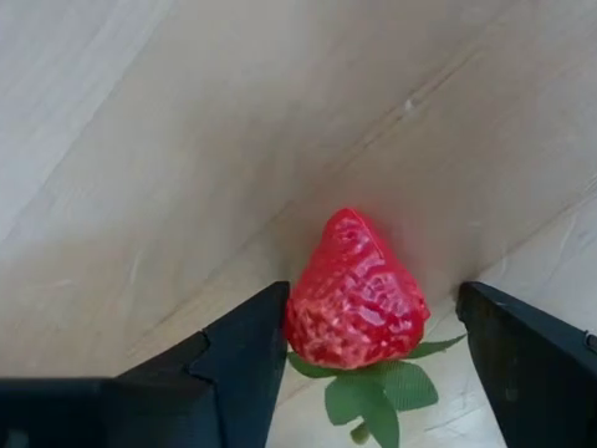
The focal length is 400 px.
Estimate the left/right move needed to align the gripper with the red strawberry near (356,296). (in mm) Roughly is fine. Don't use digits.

five millimetres left

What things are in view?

Strawberry with green leaves, black gripper fingers, pale wood-like surface

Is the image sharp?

It is somewhat soft and low in detail, though the main shapes are clear.

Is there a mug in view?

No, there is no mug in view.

